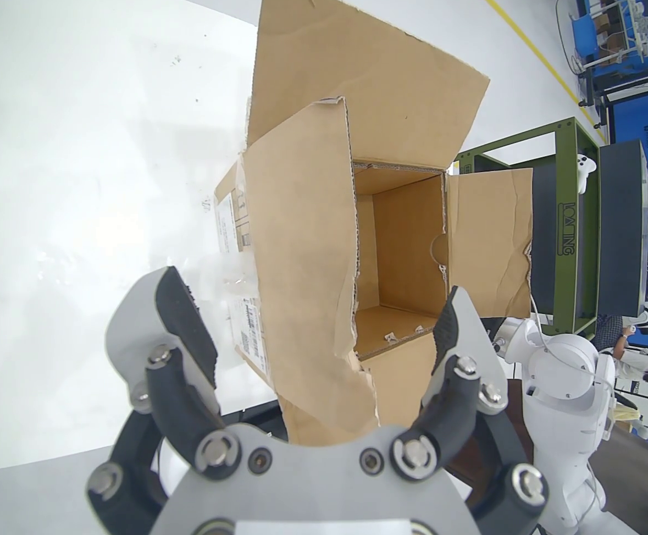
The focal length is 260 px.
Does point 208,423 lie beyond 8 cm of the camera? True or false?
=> False.
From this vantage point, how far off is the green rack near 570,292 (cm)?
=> 79.3 cm.
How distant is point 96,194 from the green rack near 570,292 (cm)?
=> 117.0 cm.
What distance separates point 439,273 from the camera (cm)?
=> 42.5 cm.
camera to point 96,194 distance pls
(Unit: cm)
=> 29.4 cm.
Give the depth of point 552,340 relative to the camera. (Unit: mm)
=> 370 mm.
